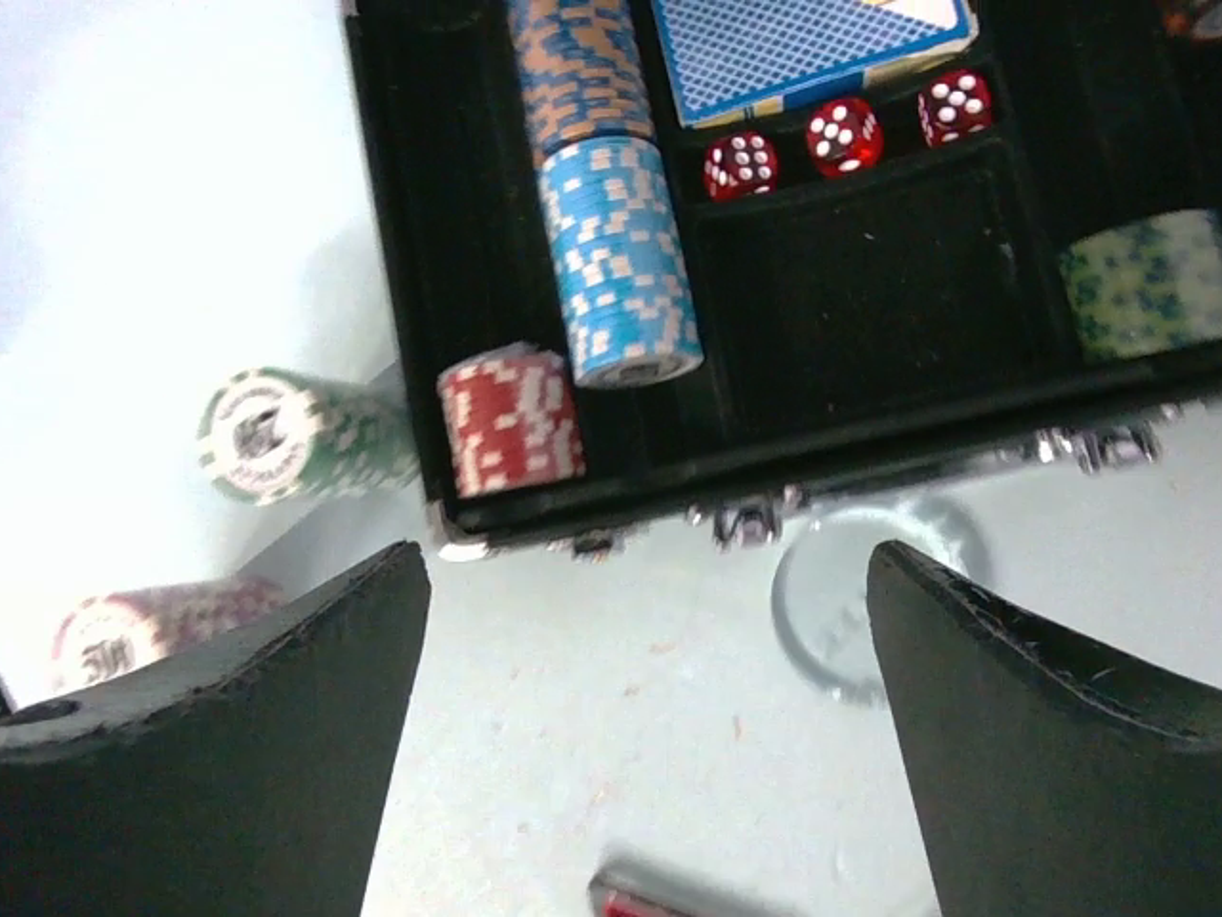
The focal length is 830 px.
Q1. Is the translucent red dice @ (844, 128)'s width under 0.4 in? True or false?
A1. false

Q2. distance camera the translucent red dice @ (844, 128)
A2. 0.247 m

